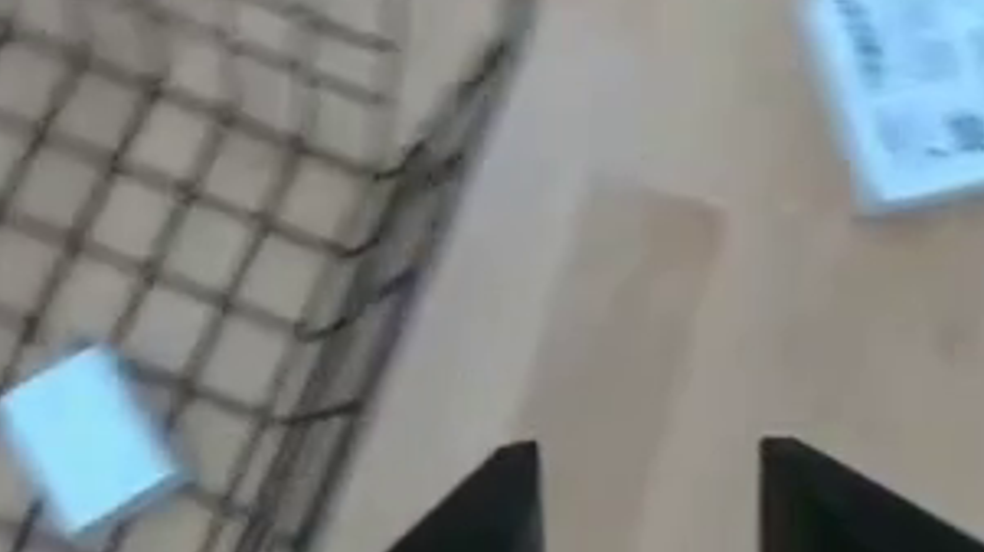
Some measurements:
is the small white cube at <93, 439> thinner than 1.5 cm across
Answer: Nope.
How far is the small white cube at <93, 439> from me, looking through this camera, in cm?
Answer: 29.2 cm.
